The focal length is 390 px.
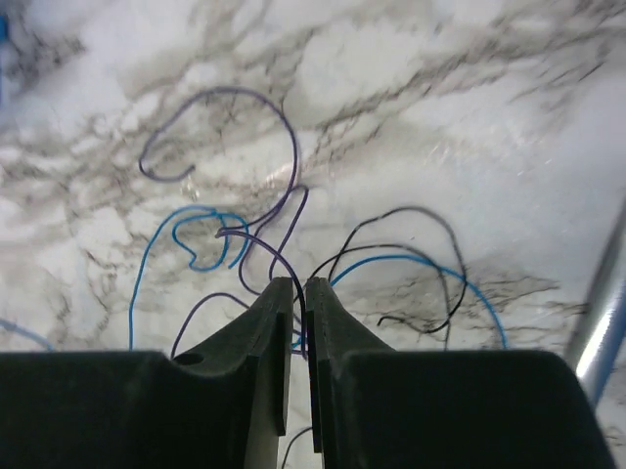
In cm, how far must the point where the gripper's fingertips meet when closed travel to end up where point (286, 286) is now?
1.9

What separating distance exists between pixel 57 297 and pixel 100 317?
0.127 feet

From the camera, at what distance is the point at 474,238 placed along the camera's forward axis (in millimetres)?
198

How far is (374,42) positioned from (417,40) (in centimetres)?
2.2

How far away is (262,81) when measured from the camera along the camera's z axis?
0.711ft

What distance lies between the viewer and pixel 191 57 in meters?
0.226

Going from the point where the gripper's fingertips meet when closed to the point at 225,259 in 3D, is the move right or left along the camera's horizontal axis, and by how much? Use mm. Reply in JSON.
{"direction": "left", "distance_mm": 49}

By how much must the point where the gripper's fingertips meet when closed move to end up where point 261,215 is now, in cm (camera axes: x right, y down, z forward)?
(-2.6, -3.2, 7.8)

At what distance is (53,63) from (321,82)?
0.605 feet

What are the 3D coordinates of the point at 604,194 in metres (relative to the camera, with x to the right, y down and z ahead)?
(0.138, -0.020, 0.181)

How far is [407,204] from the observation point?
8.06 inches

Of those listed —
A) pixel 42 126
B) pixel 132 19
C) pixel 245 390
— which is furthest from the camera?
pixel 42 126

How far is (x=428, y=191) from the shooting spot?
0.660 ft

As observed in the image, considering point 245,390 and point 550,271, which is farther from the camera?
point 550,271

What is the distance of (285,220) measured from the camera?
8.79 inches

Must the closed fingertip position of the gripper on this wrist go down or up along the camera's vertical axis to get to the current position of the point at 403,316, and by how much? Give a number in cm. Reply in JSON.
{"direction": "down", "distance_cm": 2.4}

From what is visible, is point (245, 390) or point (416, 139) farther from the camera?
point (416, 139)

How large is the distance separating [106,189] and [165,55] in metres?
0.095

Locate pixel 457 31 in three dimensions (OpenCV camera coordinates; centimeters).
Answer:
(7.0, -10.2, 18.9)

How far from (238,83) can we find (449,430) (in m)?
0.224

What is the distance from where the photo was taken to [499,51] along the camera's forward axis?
18.5 cm

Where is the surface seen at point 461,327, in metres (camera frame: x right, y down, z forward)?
(0.078, 0.049, 0.205)

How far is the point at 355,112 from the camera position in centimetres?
20.6

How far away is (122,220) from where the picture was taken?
25.2 centimetres

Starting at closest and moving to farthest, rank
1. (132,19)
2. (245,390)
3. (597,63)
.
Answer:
(245,390)
(597,63)
(132,19)

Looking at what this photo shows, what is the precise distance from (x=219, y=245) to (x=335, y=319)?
0.154m
